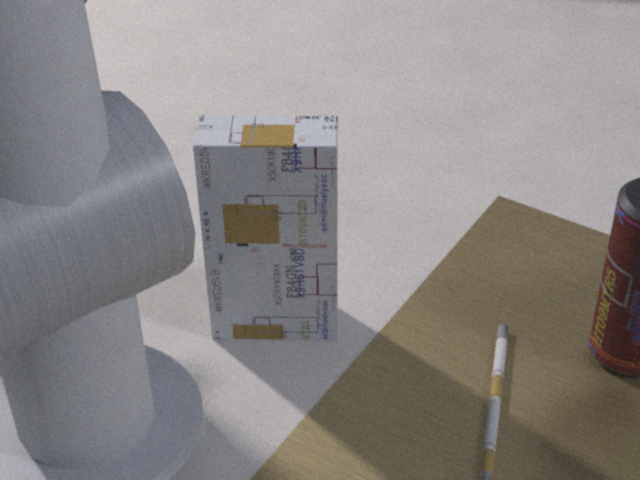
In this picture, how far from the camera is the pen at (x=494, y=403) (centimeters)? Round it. 72 centimeters
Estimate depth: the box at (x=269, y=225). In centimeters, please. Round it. 71 centimeters
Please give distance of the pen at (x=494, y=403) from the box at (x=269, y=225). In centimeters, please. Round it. 19 centimeters
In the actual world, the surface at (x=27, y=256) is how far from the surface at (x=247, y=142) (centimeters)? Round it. 19 centimeters
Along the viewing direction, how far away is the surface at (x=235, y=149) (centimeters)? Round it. 68 centimeters
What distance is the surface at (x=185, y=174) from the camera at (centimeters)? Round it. 93 centimeters
